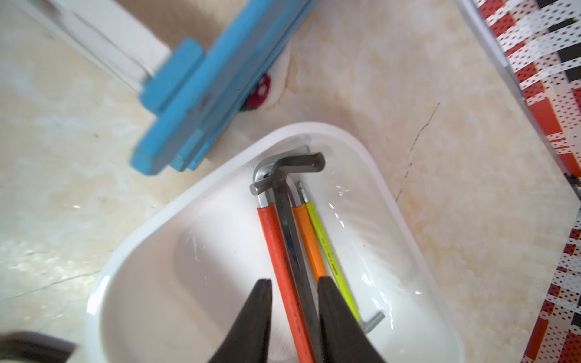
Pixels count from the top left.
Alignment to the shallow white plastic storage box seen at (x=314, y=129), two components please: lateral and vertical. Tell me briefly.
Just 0.4 inches right and 2.4 inches up.

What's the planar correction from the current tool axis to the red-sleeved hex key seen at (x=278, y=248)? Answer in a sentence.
It's 0.5 inches left and 1.3 inches down.

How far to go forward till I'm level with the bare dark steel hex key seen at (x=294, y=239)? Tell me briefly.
2.3 inches from the fingertips.

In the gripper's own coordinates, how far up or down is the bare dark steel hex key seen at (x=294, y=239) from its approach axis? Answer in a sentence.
Go 0.9 inches down.

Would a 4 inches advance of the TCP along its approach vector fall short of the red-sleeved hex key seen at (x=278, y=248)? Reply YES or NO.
NO.

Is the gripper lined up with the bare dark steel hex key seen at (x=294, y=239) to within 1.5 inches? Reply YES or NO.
YES.

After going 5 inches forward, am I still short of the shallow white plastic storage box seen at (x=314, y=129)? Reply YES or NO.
NO.

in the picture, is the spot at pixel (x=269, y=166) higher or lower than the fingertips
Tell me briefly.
In the picture, the spot at pixel (x=269, y=166) appears higher than the fingertips.

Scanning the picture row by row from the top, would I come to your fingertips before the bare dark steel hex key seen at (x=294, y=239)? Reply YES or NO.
NO.

